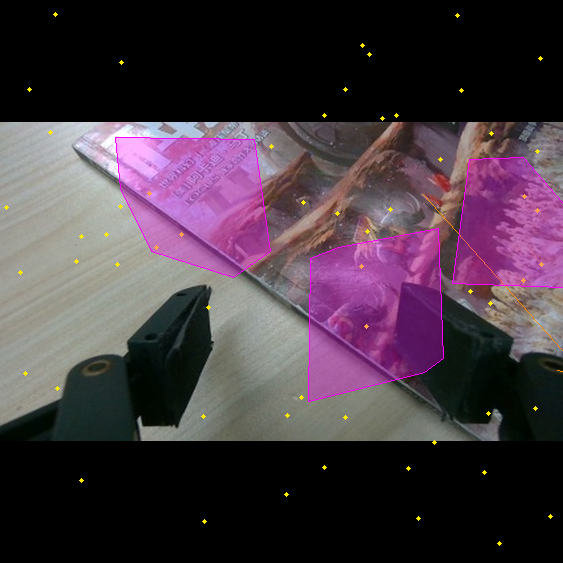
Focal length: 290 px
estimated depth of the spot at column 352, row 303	11.0 cm
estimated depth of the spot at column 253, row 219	12.6 cm
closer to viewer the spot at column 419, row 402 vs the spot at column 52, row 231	The spot at column 419, row 402
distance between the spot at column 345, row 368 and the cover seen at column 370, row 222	5.8 cm
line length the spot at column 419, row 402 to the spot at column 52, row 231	17.8 cm
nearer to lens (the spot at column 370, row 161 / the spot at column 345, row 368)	The spot at column 345, row 368
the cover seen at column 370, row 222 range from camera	11.5 cm
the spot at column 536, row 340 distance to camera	10.5 cm
